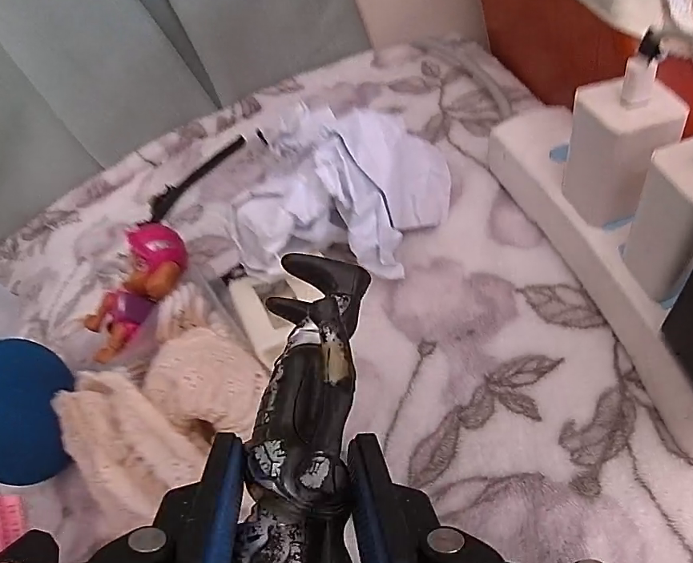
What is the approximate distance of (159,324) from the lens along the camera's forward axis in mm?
236

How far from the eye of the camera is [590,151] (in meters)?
0.167

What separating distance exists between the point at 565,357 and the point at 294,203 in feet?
0.417

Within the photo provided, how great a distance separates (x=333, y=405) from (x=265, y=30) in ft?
1.033

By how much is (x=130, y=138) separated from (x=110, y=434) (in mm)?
283

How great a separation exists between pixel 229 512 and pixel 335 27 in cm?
36.3

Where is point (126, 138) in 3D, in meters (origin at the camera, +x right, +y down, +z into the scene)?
(-0.177, -0.120, 0.364)

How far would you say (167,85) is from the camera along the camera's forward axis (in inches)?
13.31

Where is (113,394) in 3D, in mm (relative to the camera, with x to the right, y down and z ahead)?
(-87, 42, 167)

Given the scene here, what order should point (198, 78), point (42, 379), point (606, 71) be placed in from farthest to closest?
point (198, 78) → point (42, 379) → point (606, 71)

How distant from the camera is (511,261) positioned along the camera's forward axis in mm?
223

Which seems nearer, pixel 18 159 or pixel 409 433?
pixel 409 433

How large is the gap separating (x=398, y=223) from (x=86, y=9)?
0.823 feet

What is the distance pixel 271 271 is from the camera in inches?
8.07

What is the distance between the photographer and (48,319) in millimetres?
322

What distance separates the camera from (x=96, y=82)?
0.309m

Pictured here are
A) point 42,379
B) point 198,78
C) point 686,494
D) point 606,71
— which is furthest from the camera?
point 198,78

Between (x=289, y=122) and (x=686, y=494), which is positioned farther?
(x=289, y=122)

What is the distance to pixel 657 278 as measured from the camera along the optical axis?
0.505ft

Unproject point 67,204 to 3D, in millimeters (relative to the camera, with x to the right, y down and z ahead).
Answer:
(-249, -74, 392)

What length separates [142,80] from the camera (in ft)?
1.066

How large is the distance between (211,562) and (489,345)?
0.158m

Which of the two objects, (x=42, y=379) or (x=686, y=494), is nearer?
(x=686, y=494)
